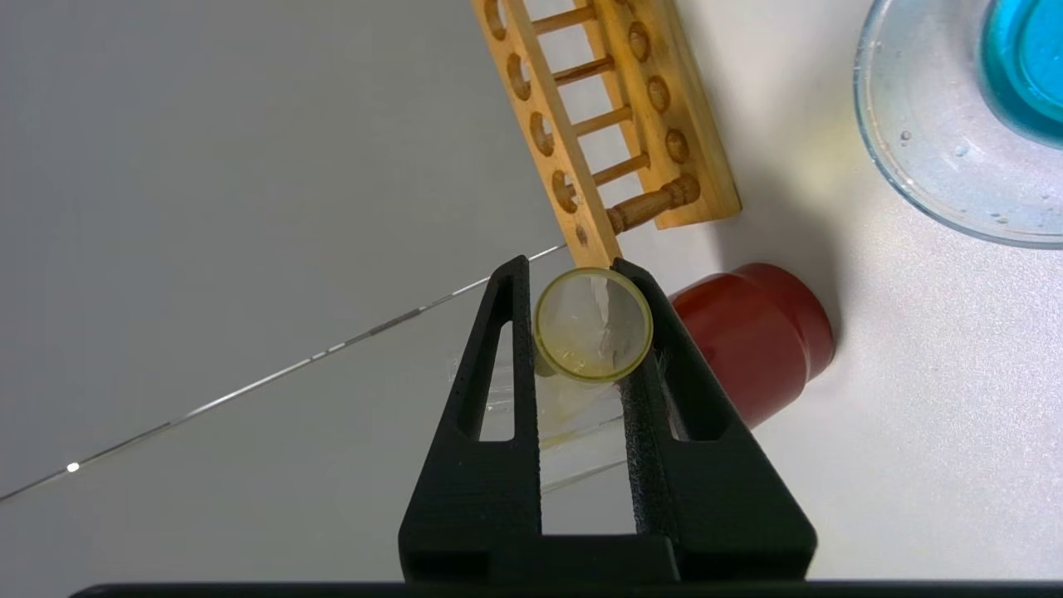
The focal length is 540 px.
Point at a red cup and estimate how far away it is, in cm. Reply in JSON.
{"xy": [751, 312], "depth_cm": 25.5}
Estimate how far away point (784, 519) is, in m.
0.07
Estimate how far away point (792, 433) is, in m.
0.33
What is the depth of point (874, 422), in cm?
26.6
